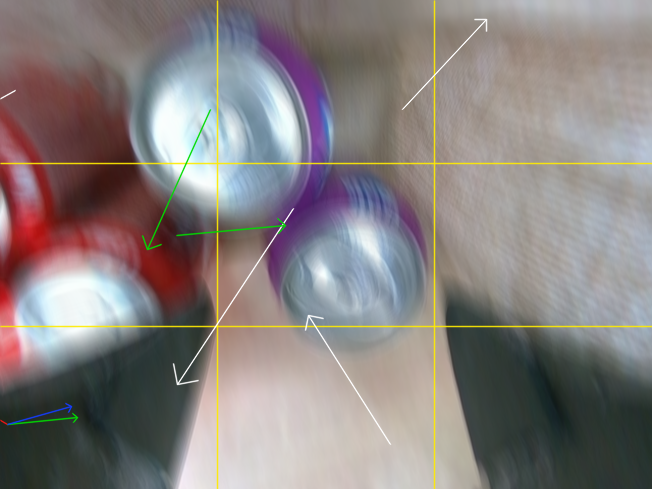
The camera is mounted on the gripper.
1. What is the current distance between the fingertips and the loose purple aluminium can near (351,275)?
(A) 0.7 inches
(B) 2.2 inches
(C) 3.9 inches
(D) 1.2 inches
(A) 0.7 inches
